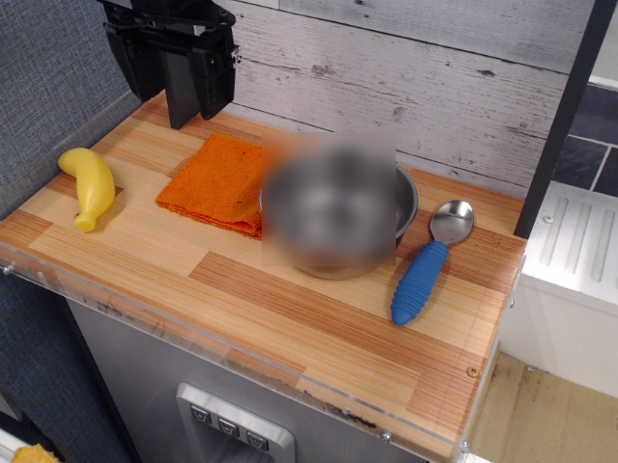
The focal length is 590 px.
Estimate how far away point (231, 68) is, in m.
0.369
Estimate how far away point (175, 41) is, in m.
0.359
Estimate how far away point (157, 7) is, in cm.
33.8
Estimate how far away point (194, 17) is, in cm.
33.6
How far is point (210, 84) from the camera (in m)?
0.355
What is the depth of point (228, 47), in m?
0.345
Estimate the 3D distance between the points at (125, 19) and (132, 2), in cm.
2.8
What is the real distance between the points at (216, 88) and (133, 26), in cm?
6.8
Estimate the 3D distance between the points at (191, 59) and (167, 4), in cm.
3.3
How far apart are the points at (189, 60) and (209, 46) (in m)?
0.016
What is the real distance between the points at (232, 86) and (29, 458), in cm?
24.0
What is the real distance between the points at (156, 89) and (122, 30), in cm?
4.8
